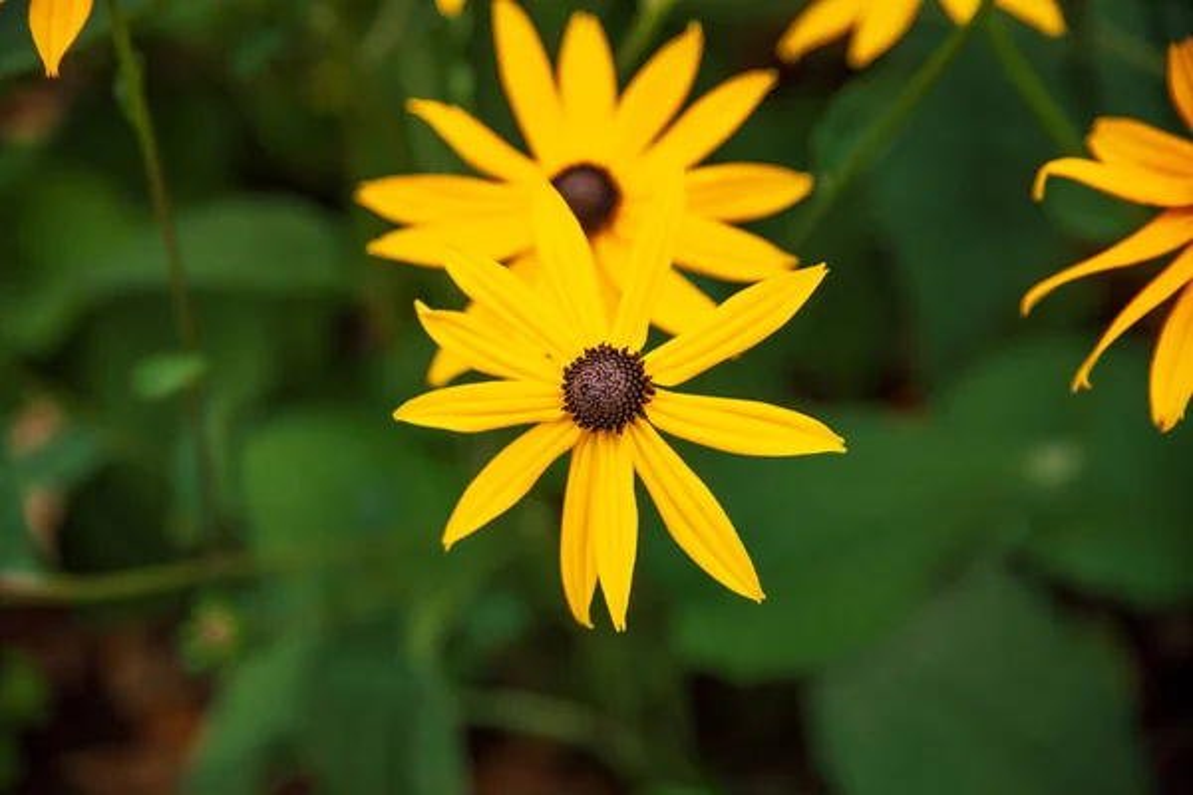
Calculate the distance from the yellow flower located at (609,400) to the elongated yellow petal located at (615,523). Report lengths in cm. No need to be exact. Around 2 cm.
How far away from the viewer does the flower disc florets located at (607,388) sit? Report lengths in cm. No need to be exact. Around 33 cm.
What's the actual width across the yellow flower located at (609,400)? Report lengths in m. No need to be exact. Around 0.07 m.
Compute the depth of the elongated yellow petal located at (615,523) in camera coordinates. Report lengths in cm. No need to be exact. Around 33 cm.
